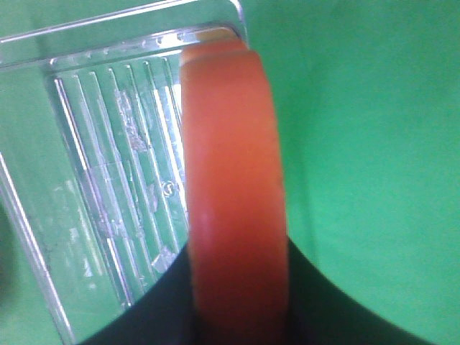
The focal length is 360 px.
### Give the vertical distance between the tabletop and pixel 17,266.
0.0 centimeters

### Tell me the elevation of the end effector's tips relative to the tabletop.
10.2 centimeters

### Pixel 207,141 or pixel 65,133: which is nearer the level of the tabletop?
Pixel 65,133

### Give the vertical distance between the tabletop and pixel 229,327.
14.7 centimeters

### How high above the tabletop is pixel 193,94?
13.0 centimeters

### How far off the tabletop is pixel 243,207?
14.0 centimeters

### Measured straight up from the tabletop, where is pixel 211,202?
14.1 centimeters

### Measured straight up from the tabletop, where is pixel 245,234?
14.2 centimeters

